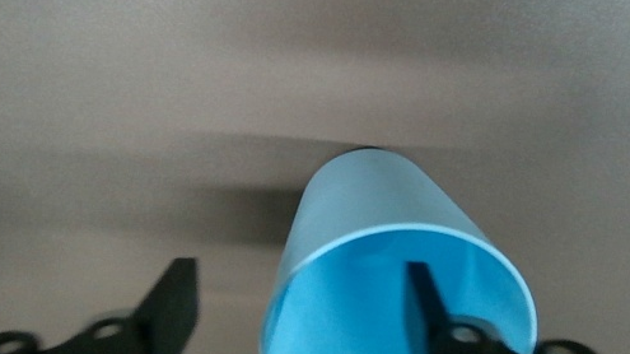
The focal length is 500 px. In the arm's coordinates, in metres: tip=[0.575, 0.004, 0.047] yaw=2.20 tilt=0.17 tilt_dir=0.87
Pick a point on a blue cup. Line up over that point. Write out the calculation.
Blue cup: pixel (336, 352)
Going straight down, the gripper lands at: (300, 287)
Error right in the picture ≈ 0.013 m
Error up in the picture ≈ -0.022 m
Picture right, in the arm's axes = (cos(yaw), sin(yaw)) = (cos(2.20), sin(2.20)) = (-0.589, 0.808)
Picture up, in the arm's axes = (-sin(yaw), cos(yaw)) = (-0.808, -0.589)
Move = error right * picture right + error up * picture up = 0.013 * (-0.589, 0.808) + (-0.022) * (-0.808, -0.589) = (0.010, 0.023) m
Goal = tip + move = (0.575, 0.004) + (0.010, 0.023) = (0.585, 0.027) m
Distance to move = sqrt(0.010^2 + 0.023^2) = 0.025 m
Lined up to begin with (within 0.02 m)? 0.025 >= 0.02, so no
